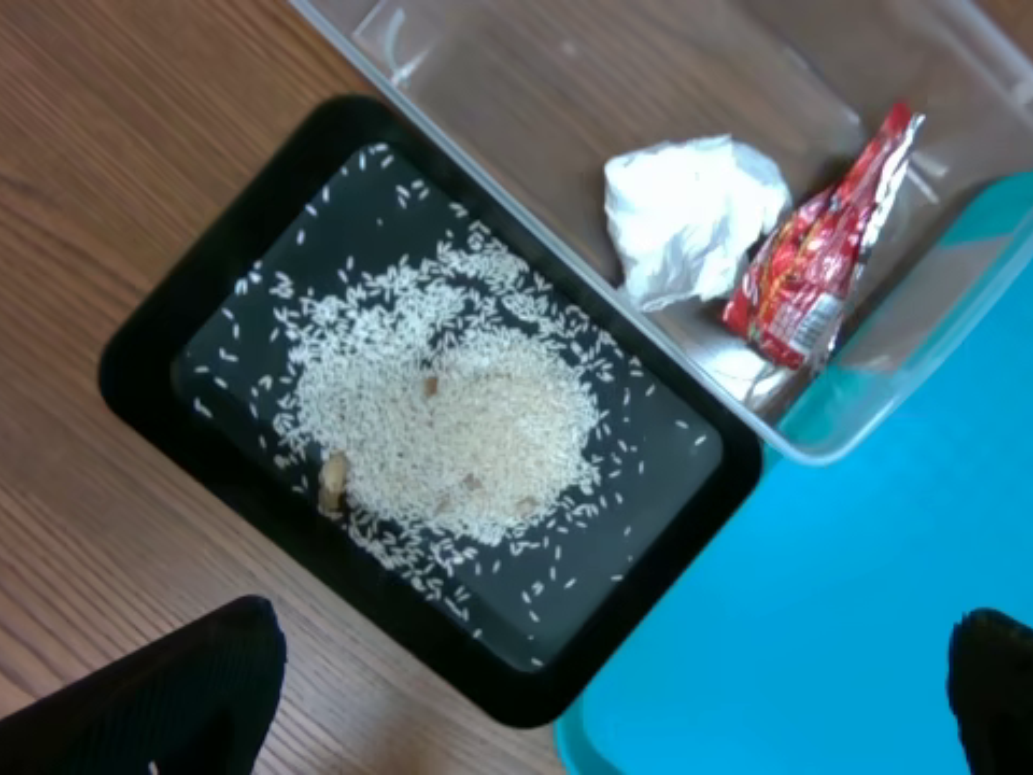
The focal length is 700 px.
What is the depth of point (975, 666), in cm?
9.0
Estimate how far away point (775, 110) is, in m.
0.37
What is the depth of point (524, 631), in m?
0.37
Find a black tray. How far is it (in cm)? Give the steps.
Location: (175, 326)
Edges: (212, 226), (653, 604)
Size in pixels = √((653 - 212)² + (604 - 226)²) = 581 px
Actual size ≈ 27.6 cm
Distance from the camera = focal length · actual size / size in pixels = 700 · 27.6 / 581 = 33.3 cm
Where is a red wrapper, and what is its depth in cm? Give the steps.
Location: (786, 308)
Edges: (762, 352), (900, 104)
Size in pixels = √((900 - 762)² + (352 - 104)²) = 284 px
Actual size ≈ 13.3 cm
Distance from the camera = focal length · actual size / size in pixels = 700 · 13.3 / 284 = 32.8 cm
